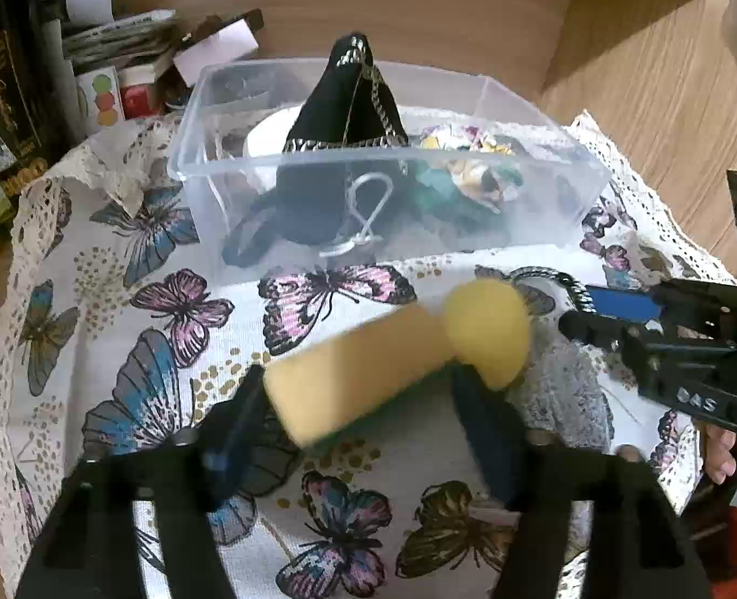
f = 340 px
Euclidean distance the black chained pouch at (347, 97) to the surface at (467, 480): 17 cm
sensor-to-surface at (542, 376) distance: 12 cm
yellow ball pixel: (488, 330)
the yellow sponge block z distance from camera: 11 cm
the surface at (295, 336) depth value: 15 cm
